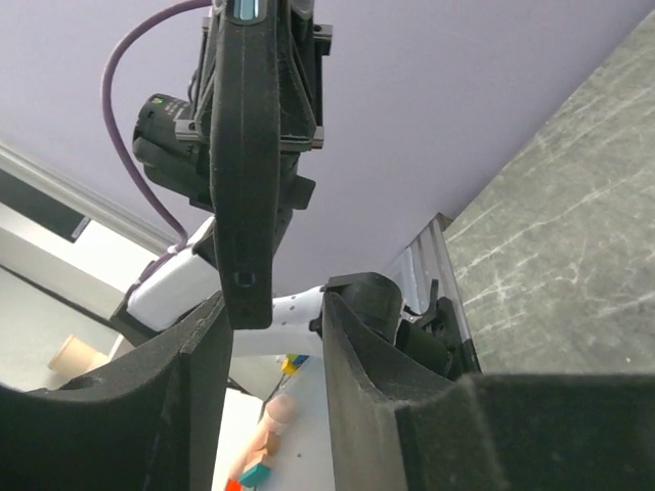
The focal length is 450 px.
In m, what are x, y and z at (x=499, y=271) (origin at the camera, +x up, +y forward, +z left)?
(-0.028, 0.497, -0.187)

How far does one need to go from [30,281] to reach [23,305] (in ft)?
0.760

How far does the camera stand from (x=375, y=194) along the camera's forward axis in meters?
0.703

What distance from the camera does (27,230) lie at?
2956 millimetres

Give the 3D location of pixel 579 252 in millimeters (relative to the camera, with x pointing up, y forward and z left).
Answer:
(-6, 409, -223)

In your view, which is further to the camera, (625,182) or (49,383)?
(49,383)

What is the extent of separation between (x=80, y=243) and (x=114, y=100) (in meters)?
2.868

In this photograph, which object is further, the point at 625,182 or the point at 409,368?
the point at 625,182

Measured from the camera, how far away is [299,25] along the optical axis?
22.7 cm

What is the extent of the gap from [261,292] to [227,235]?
19 mm

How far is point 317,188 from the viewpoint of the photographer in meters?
0.702

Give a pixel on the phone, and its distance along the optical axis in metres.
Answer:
[247, 153], 0.074 metres

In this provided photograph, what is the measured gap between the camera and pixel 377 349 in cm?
9.3

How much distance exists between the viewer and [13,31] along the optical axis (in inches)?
23.44

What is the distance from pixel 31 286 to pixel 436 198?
10.693 ft

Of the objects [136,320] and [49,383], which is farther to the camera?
[49,383]

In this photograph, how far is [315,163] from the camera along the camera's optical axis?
0.683 meters

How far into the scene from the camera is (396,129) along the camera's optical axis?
0.647 m
